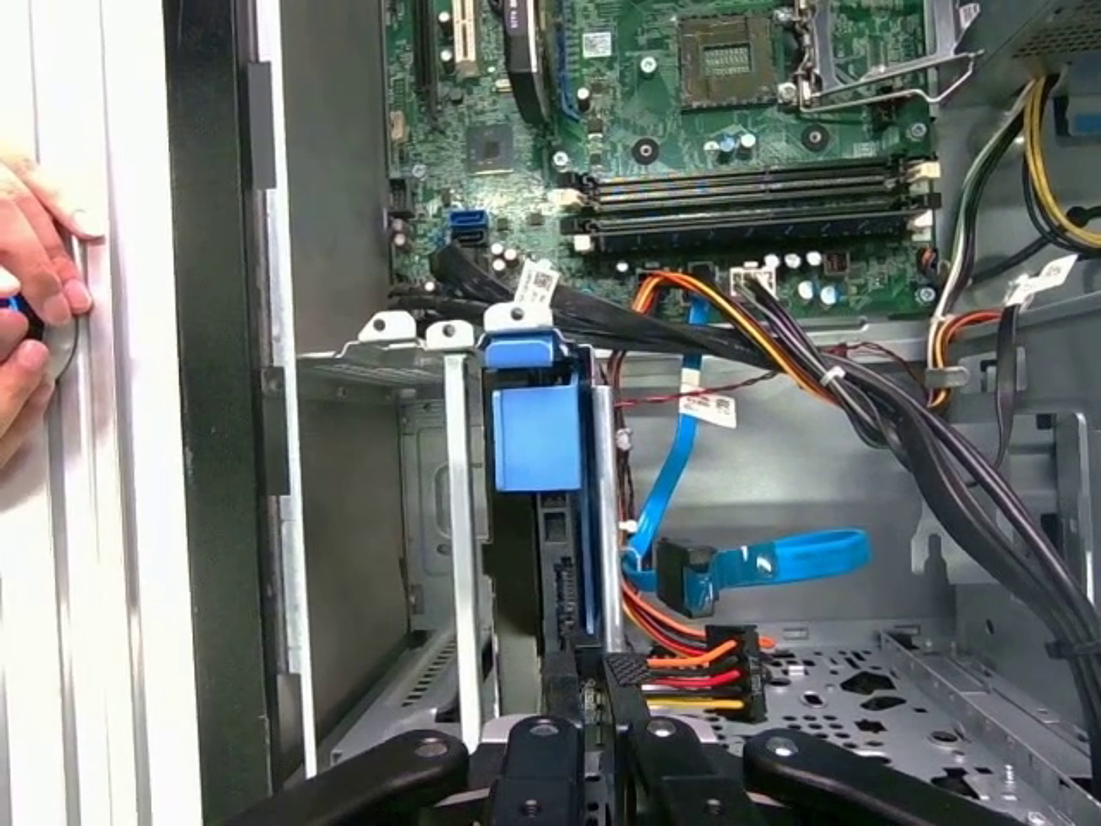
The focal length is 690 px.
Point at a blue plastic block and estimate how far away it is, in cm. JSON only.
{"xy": [537, 420], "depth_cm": 17.4}
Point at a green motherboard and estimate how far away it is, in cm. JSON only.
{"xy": [666, 90], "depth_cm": 31.1}
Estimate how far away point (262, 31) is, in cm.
17.0
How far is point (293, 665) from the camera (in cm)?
17.0
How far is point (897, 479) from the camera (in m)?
0.318
